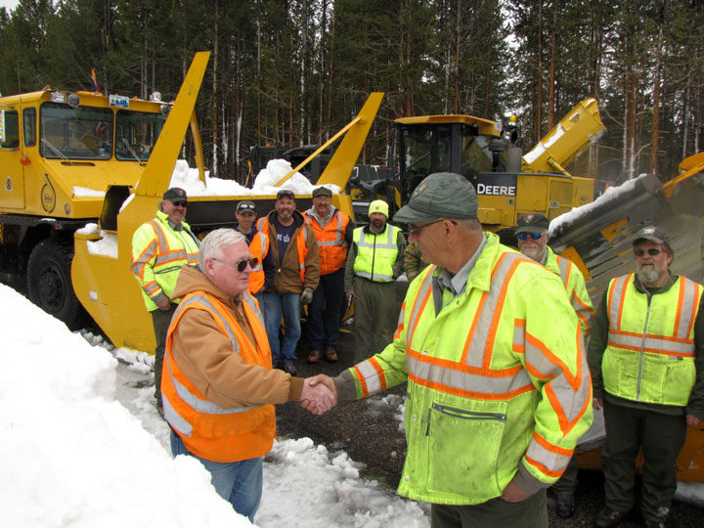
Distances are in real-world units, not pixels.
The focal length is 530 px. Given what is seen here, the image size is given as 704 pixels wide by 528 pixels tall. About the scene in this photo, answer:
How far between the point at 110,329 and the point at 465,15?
22.6 metres

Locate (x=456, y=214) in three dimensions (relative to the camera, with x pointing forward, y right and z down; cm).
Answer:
(180, 35, -17)

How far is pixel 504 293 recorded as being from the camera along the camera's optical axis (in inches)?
67.7

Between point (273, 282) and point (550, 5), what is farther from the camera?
point (550, 5)

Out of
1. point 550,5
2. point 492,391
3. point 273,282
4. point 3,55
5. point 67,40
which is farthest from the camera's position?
point 3,55

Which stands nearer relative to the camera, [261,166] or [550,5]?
[261,166]

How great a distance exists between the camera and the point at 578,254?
4.74m

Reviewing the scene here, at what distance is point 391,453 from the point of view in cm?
384

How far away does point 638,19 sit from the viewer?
17062 mm

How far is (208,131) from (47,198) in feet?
83.1

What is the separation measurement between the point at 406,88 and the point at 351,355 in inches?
612

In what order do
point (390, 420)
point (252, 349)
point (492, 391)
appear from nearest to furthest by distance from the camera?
point (492, 391)
point (252, 349)
point (390, 420)

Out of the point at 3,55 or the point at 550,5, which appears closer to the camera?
the point at 550,5

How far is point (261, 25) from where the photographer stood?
26438 mm

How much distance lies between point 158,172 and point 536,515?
4.41 metres

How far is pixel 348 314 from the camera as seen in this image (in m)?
6.61

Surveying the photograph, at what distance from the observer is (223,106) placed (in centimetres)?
2608

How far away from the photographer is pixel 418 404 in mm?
1870

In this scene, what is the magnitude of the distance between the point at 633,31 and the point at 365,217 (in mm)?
14707

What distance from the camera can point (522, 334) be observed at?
5.50 ft

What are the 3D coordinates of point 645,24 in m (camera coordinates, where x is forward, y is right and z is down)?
(16.97, 9.37, -7.62)

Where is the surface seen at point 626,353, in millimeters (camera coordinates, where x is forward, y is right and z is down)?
(2961, 1526, 498)

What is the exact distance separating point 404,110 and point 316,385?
19.2m
